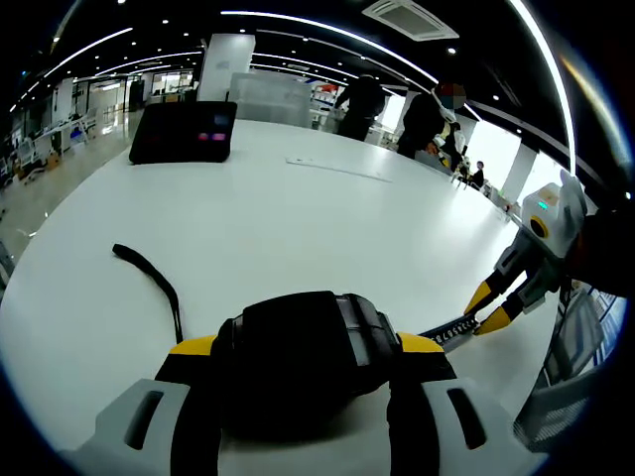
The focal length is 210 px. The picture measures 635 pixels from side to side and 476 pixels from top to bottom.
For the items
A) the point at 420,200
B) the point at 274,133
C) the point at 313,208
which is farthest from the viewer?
the point at 274,133

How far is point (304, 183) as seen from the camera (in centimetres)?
38.4

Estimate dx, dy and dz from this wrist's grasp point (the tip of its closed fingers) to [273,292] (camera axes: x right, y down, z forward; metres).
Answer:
(-0.039, -0.014, 0.068)

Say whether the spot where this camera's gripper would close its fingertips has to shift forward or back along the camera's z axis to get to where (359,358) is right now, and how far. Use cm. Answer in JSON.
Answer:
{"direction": "back", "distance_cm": 5.5}

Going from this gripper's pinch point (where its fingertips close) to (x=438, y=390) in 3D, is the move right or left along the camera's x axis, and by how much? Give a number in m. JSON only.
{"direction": "right", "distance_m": 0.044}

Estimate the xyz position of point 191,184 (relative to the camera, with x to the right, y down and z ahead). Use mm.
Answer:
(-194, -92, 291)

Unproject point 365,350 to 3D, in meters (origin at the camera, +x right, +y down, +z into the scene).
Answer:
(0.018, 0.037, 0.064)

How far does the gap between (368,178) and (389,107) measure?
6.82 metres

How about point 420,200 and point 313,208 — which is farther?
point 420,200

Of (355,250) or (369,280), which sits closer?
(369,280)

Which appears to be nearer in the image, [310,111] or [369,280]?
[369,280]

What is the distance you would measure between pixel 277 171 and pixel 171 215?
0.788 ft

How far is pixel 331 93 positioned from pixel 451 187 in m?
5.88

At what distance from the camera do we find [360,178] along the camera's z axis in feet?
1.66

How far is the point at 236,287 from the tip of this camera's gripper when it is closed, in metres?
0.10

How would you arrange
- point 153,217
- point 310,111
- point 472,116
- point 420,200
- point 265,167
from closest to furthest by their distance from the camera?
point 153,217, point 265,167, point 420,200, point 310,111, point 472,116

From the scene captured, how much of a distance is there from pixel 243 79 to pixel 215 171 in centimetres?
84.3

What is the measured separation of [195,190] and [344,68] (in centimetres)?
691.5

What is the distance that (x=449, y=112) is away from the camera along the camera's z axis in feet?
3.40

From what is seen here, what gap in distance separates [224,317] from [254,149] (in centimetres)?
47.0

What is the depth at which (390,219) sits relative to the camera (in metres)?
0.36

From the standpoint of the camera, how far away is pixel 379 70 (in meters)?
4.36

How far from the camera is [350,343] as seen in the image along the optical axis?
0.211 feet

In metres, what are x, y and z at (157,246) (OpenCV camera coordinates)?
(-0.166, 0.005, 0.181)

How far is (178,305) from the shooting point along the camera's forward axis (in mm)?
133

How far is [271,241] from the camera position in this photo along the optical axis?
0.771 ft

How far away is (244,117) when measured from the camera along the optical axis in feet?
2.96
